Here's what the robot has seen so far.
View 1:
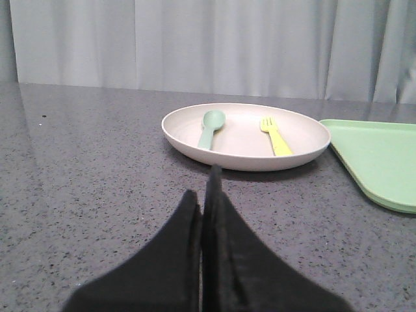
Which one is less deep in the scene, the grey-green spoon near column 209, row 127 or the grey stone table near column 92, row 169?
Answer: The grey stone table is nearer the lens.
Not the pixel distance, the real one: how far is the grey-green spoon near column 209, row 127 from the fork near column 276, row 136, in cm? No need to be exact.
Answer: They're about 10 centimeters apart.
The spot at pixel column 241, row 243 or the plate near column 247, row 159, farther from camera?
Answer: The plate near column 247, row 159 is more distant.
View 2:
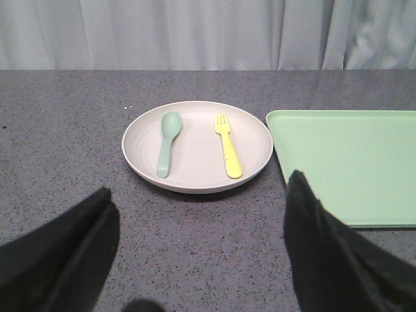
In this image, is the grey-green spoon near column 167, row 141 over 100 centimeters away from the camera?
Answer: No
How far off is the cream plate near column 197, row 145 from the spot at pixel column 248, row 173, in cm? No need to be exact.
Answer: That's roughly 10 centimeters.
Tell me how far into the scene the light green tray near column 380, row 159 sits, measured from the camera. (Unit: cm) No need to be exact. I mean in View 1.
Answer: Somewhere near 42 centimeters.
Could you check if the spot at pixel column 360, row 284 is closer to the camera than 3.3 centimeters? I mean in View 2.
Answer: No
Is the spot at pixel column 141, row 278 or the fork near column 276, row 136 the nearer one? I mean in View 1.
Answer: That's the spot at pixel column 141, row 278.
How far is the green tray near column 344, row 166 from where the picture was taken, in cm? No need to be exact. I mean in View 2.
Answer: Close to 48 centimeters.
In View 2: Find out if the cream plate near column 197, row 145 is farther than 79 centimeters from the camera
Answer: No
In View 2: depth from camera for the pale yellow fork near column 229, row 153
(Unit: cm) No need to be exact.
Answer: Approximately 48 centimeters.
